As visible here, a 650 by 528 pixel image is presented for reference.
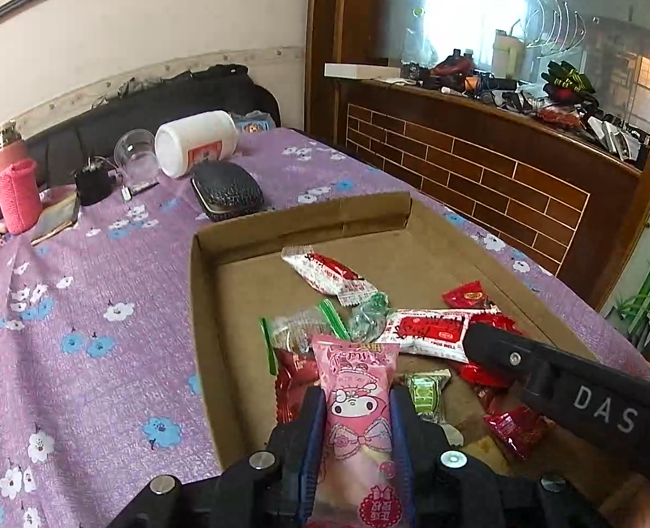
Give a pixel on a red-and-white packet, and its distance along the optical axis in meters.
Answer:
[328,270], 0.236 meters

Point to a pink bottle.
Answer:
[14,183]

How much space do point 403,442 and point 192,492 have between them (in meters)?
0.060

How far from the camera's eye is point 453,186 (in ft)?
3.019

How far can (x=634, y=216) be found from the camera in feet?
1.683

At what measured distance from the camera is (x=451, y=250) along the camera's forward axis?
10.76 inches

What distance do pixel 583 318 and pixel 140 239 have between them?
0.430m

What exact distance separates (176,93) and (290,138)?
104.1 cm

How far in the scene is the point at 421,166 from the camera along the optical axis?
1001 millimetres

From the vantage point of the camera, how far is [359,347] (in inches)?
5.08

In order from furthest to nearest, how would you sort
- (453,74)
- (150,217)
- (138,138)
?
(453,74) > (138,138) > (150,217)

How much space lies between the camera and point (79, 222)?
0.377 m

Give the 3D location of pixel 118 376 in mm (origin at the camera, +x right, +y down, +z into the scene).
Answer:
(-139, 68, 181)

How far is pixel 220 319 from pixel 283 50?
1.809 m

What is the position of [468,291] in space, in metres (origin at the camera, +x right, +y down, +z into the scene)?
(0.107, 0.019, 0.232)

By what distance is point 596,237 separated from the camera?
2.014ft

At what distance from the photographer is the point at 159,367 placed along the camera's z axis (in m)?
0.191

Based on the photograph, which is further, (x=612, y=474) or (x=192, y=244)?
(x=192, y=244)

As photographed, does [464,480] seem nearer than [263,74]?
Yes

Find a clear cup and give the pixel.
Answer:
[136, 156]

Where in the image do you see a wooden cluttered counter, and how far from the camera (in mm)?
(496, 162), 774 mm

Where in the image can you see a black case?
(228,194)

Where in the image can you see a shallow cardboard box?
(204, 291)
